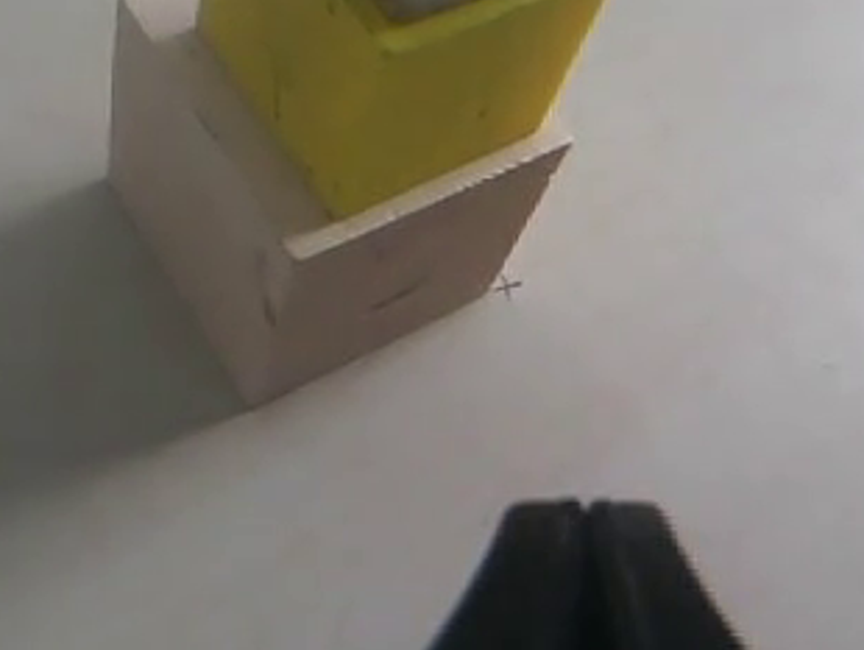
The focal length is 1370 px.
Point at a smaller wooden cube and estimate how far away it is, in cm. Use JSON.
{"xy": [294, 288], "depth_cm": 30.5}
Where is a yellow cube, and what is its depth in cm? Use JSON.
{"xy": [380, 104], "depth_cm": 27.0}
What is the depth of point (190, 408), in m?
0.36
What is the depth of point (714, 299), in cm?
42.5
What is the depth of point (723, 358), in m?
0.41
